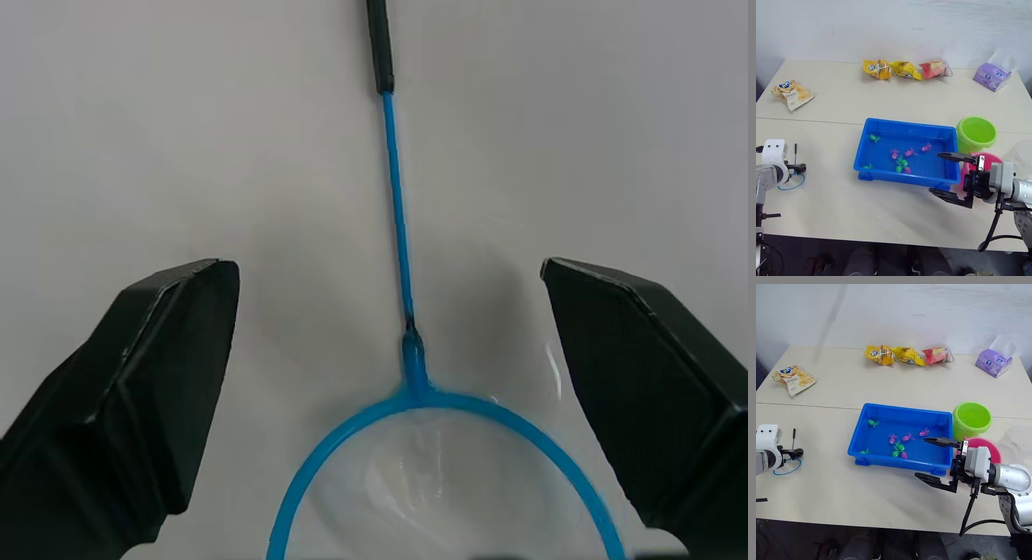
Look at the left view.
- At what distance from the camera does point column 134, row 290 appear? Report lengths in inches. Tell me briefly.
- About 2.7 in from the camera.
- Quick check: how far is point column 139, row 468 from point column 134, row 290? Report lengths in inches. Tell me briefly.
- I get 1.0 in.
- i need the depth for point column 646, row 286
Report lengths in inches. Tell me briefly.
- The camera is 2.8 in from point column 646, row 286.
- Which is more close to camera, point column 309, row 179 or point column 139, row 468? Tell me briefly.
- I'd say point column 139, row 468.
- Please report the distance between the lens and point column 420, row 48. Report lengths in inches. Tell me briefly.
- Maybe 4.4 in.
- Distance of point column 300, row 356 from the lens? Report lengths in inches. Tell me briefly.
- 4.5 in, roughly.
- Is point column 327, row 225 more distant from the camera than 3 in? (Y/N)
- Y
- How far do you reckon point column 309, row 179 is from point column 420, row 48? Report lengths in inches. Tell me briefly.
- That's roughly 1.7 in.
